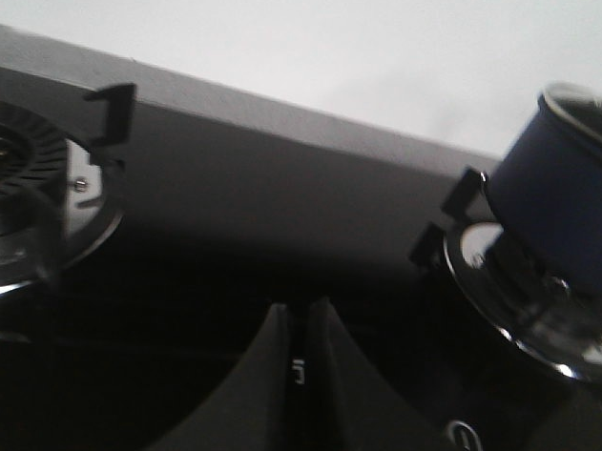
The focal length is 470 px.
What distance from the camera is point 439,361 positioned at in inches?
12.36

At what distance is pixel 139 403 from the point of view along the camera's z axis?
23.0cm

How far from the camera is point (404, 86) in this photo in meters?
0.570

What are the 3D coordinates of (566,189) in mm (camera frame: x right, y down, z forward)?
(170, -23, 301)

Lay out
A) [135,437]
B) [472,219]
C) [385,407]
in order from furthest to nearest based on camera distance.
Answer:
[472,219] → [135,437] → [385,407]

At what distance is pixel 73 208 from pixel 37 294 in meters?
0.069

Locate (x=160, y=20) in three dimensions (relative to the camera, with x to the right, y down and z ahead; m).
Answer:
(-0.152, -0.222, 0.500)

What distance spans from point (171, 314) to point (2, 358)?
0.083 metres

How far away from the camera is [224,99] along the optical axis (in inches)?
20.41

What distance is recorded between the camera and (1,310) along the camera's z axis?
24.5 centimetres

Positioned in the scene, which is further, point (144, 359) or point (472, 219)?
point (472, 219)

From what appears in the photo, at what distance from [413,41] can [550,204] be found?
302mm

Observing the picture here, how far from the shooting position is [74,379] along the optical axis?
229 mm

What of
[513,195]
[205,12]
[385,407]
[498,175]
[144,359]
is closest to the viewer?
[385,407]

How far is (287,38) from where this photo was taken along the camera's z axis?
523 mm

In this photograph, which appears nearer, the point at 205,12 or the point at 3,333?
the point at 3,333

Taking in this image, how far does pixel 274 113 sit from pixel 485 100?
0.272m

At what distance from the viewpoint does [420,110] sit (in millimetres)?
593

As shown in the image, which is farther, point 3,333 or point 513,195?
point 513,195

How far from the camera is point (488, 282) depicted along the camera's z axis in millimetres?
369

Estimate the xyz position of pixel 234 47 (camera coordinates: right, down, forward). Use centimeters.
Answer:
(-7.6, -20.3, 52.5)

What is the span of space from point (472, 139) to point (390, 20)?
0.673 ft

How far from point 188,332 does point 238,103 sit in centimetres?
32.0
